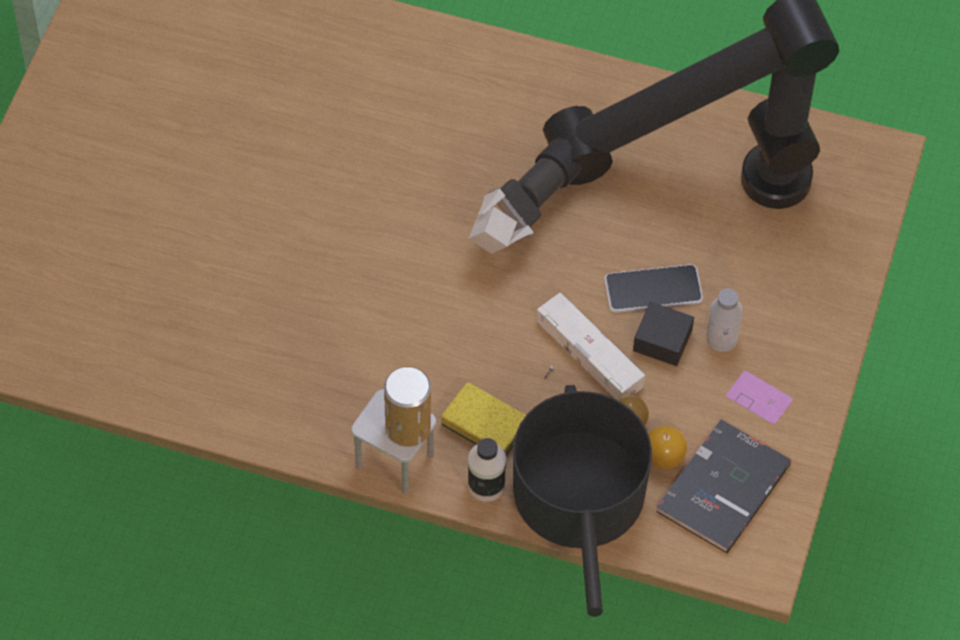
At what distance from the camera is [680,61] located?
579.2cm

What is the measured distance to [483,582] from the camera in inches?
204.84

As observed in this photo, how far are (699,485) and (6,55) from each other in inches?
78.80

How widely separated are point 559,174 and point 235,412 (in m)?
0.62

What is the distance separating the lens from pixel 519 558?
205.83 inches

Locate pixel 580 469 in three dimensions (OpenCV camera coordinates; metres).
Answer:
(0.148, 0.220, 4.418)

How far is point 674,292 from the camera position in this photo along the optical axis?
457.5 cm

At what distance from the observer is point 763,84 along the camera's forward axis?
5.77 meters

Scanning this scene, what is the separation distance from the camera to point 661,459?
4384 mm

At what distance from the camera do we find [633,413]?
4.34 metres

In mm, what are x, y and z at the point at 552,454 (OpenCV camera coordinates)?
(107, 198, 4430)

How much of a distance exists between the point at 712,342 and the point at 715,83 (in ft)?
1.28

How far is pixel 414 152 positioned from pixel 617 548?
75.7 centimetres

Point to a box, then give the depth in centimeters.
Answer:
(590, 347), 449.0 centimeters

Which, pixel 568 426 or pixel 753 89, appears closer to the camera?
pixel 568 426

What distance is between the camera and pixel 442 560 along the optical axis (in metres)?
5.22

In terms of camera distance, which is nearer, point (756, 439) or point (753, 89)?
point (756, 439)

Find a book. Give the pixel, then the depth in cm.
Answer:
(723,486), 439.3 cm

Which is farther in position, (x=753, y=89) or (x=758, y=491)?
(x=753, y=89)
